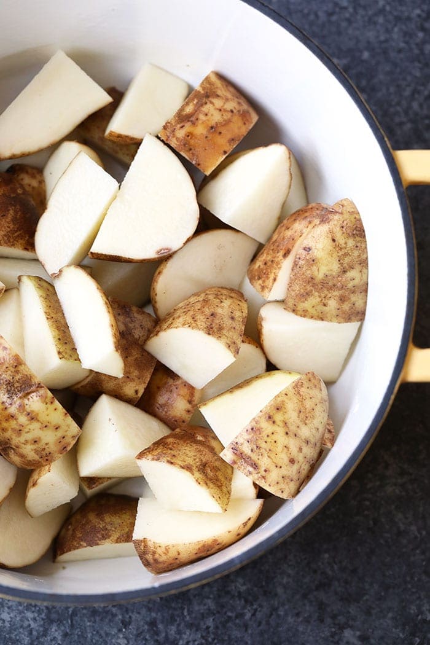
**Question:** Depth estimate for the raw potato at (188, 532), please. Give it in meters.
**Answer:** The range from the camera to the raw potato at (188, 532) is 0.398 m.

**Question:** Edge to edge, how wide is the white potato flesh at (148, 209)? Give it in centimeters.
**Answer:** To fit around the white potato flesh at (148, 209), the fingers should spread 4.9 cm.

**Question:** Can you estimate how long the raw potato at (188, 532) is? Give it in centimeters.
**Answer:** From one end to the other, the raw potato at (188, 532) is roughly 5.1 cm.

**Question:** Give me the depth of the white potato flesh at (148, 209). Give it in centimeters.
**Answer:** The z-distance from the camera to the white potato flesh at (148, 209) is 42.2 cm.

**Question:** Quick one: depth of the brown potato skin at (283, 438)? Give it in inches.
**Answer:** The z-distance from the camera to the brown potato skin at (283, 438) is 15.3 in.

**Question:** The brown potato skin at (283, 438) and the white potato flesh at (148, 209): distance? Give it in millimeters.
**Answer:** The brown potato skin at (283, 438) and the white potato flesh at (148, 209) are 111 mm apart.

